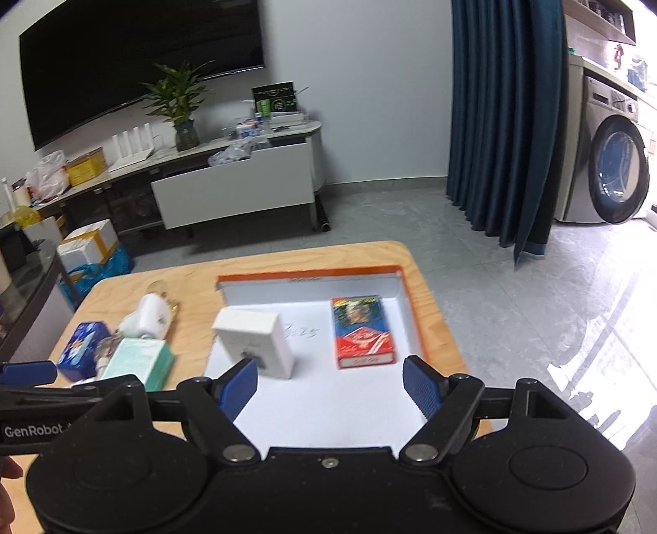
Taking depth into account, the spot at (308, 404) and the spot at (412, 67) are 1.600 m apart.
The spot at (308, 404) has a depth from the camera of 0.271 m.
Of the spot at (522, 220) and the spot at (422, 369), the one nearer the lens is the spot at (422, 369).
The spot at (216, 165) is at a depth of 1.038 m.
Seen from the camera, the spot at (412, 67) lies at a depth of 1.299 m.
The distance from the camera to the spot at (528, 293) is 0.945 m.
